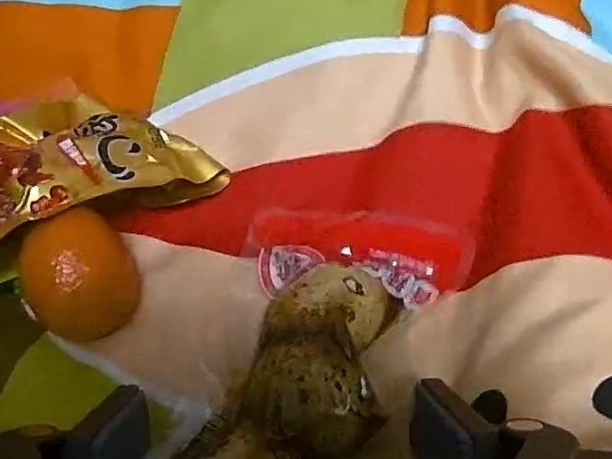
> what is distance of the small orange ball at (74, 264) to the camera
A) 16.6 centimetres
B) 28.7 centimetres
A)
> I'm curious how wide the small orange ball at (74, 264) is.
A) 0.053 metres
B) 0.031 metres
B)
